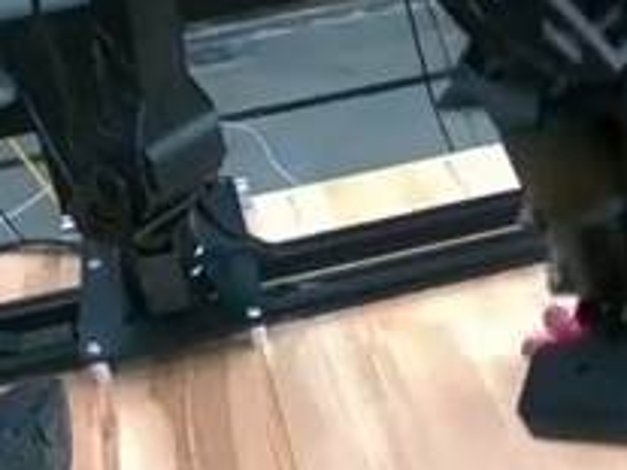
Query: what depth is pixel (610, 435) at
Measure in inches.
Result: Around 17.8 in
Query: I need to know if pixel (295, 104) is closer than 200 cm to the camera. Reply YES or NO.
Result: NO
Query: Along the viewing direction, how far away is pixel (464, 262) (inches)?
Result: Around 27.1 in
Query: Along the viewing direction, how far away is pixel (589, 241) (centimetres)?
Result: Around 45.0 cm
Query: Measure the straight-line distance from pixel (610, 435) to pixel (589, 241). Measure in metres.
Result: Around 0.091 m
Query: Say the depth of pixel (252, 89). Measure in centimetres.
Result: Around 327.5 cm
